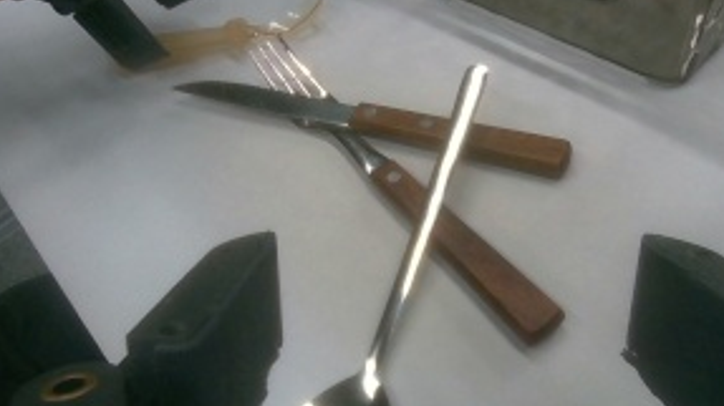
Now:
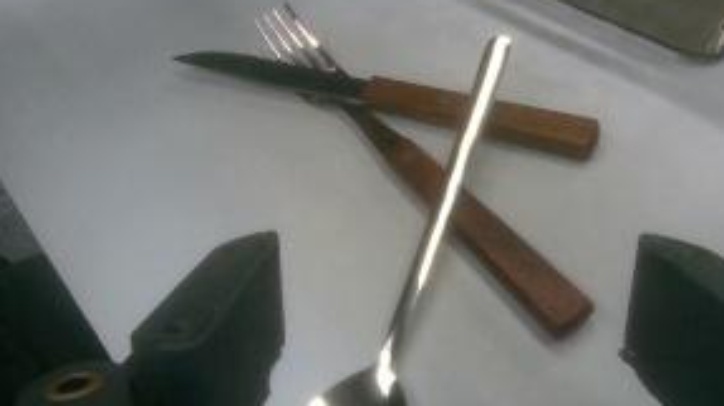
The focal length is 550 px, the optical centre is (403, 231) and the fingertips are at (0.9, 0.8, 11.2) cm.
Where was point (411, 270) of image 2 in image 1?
[395, 282]
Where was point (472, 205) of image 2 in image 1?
[453, 222]
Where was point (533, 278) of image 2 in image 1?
[508, 289]
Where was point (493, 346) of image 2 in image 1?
[471, 353]
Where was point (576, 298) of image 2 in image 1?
[548, 307]
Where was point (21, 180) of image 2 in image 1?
[25, 200]
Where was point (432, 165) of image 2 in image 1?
[415, 184]
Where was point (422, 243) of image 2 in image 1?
[406, 257]
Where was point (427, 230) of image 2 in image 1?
[410, 245]
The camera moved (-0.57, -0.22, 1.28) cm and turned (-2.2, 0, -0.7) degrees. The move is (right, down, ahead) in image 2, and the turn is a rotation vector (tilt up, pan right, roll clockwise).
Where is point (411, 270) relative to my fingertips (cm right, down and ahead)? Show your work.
Match in image 1: (395, 282)
Lens distortion: small
Corrected for the turn = (395, 282) rotated by (2.2, 0, 0.7) degrees = (395, 261)
Parallax in x = 395 − 411 = -16 px
Pixels from centre = 395 − 403 = -8 px
Depth = (focal length × move right − pixels from centre × move ahead) / parallax = (550 × (-0.57) − (-8) × 1.28) / (-16) = (-313.5 − (-10.24)) / (-16) = -303.26 / (-16) = 19.0 cm
Right of the camera = (x − centre x) × depth / focal length = (411 − 403) × 19.0 / 550 = 0.3 cm
Down from the camera = (y − centre y) × depth / focal length = (270 − 231) × 19.0 / 550 = 1.3 cm
Offset = (right, down, depth) − fingertips = (0.3, 1.3, 19.0) − (0.9, 0.8, 11.2) = (-0.6, 0.5, 7.8) cm
Would the fingertips close on that exact spot? no
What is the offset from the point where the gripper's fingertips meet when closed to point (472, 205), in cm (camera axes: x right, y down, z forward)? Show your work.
Match in image 1: (453, 222)
Lens distortion: small
Corrected for the turn = (453, 222) rotated by (2.2, 0, 0.7) degrees = (453, 201)
Parallax in x = 453 − 472 = -19 px
Pixels from centre = 453 − 403 = 50 px
Depth = (focal length × move right − pixels from centre × move ahead) / parallax = (550 × (-0.57) − 50 × 1.28) / (-19) = (-313.5 − 64) / (-19) = -377.5 / (-19) = 19.9 cm
Right of the camera = (x − centre x) × depth / focal length = (472 − 403) × 19.9 / 550 = 2.5 cm
Down from the camera = (y − centre y) × depth / focal length = (205 − 231) × 19.9 / 550 = -0.9 cm
Offset = (right, down, depth) − fingertips = (2.5, -0.9, 19.9) − (0.9, 0.8, 11.2) = (1.6, -1.7, 8.7) cm
Would the fingertips close on that exact spot? no
